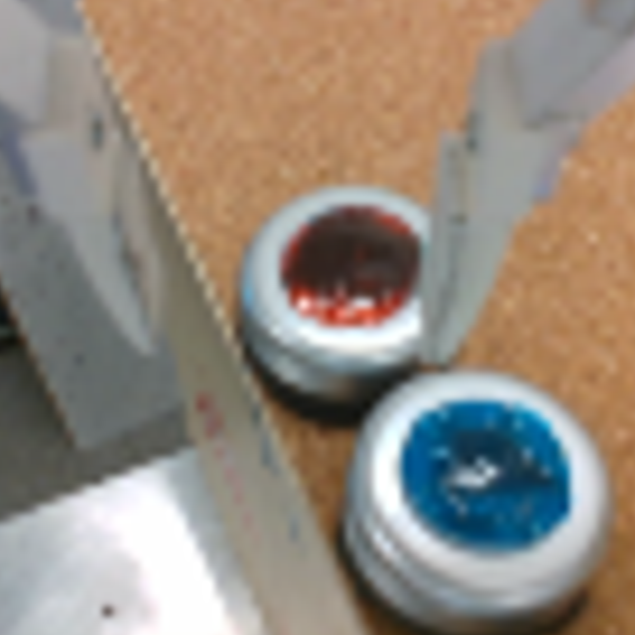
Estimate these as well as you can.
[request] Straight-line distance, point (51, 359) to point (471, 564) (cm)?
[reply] 145.3 centimetres
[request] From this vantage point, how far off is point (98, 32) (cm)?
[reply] 40.3 centimetres
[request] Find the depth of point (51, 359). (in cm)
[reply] 160.8 centimetres
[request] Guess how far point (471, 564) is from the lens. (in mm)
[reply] 233 millimetres
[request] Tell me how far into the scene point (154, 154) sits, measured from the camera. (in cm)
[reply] 36.5 centimetres
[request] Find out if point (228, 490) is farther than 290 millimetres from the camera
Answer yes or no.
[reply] Yes
